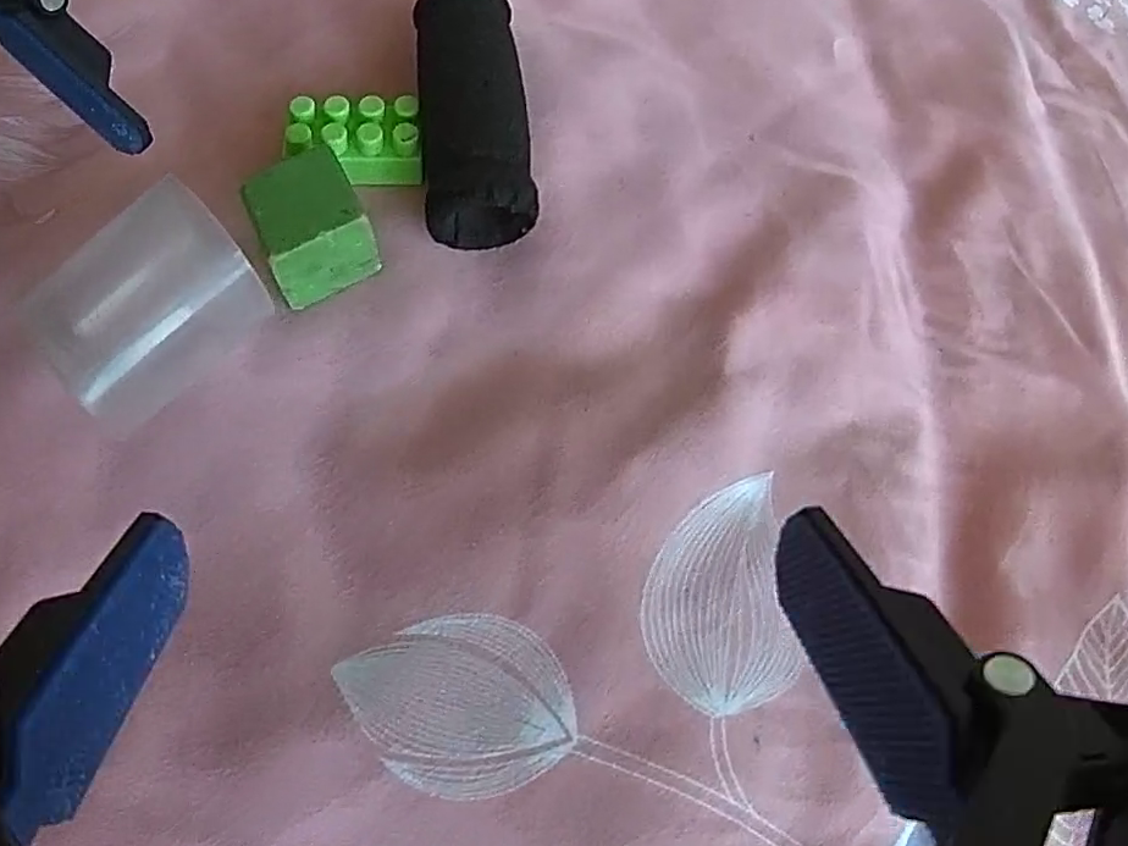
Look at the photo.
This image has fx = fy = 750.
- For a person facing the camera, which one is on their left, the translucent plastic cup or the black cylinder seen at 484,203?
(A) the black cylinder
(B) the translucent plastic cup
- A
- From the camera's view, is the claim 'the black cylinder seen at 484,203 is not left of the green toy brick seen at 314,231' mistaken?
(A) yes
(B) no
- B
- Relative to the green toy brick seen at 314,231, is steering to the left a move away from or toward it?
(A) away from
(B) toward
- B
